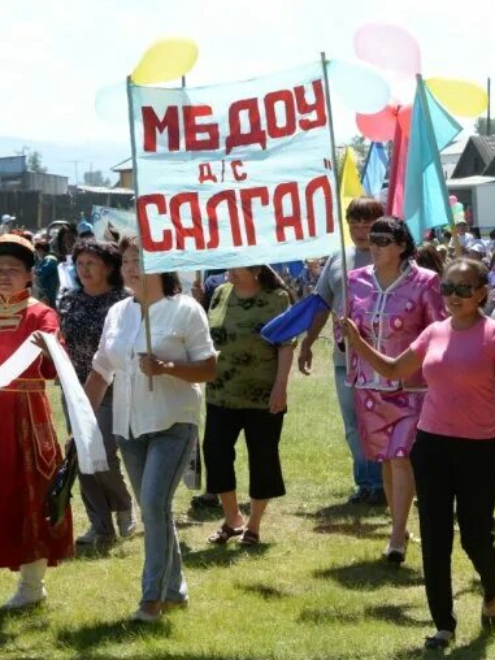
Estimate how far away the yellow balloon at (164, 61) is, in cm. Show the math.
Opposite edges: (132, 69), (199, 56)
Physical size ≈ 32.3 cm
Apparent size = √((199 - 132)² + (69 - 56)²) = 68 px
Focal length ≈ 1610 px
Depth = focal length · physical size / apparent size = 1610 · 32.3 / 68 = 764.7 cm
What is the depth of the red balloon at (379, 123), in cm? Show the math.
Opposite edges: (355, 119), (397, 119)
Physical size ≈ 33.2 cm
Apparent size = 397 - 355 = 42 px
Depth = focal length · physical size / apparent size = 1610 · 33.2 / 42 = 1272.7 cm
